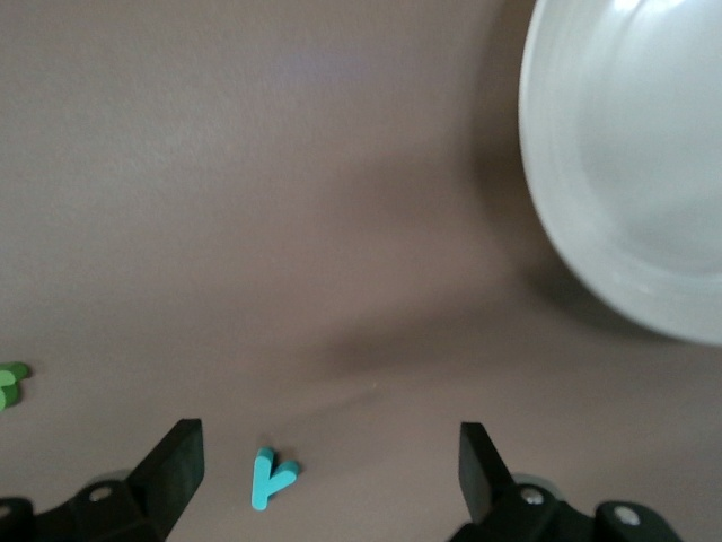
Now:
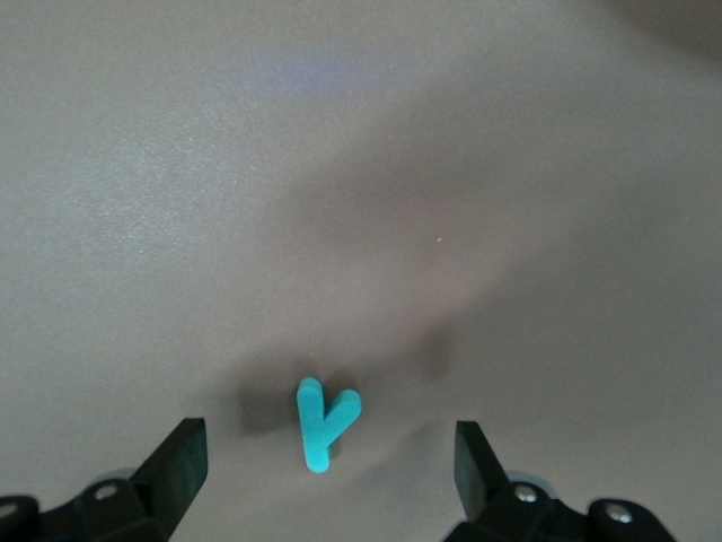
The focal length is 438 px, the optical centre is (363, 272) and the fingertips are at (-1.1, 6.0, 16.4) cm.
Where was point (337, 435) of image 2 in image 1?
[277, 490]
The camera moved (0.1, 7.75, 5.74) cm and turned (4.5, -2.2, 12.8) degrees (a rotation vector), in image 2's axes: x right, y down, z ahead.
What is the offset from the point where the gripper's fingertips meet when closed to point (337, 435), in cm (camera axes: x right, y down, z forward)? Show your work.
In image 1: (277, 490)
Lens distortion: small
Without the rotation = (277, 490) rotated by (-4.5, 2.2, -12.8) degrees = (347, 546)
Parallax in y = 546 - 435 = 111 px
Pixels from centre = 546 - 272 = 274 px
Depth = (focal length × move down - pixels from centre × move ahead) / parallax = (438 × 7.75 - 274 × 5.74) / 111 = (3394.5 - 1572.76) / 111 = 1821.74 / 111 = 16.4 cm
Right of the camera = (x - centre x) × depth / focal length = (337 - 363) × 16.4 / 438 = -1.0 cm
Down from the camera = (y - centre y) × depth / focal length = (435 - 272) × 16.4 / 438 = 6.1 cm
Offset = (right, down, depth) - fingertips = (-1.0, 6.1, 16.4) - (-1.1, 6.0, 16.4) = (0.1, 0.1, 0.0) cm
Between the fingers? yes
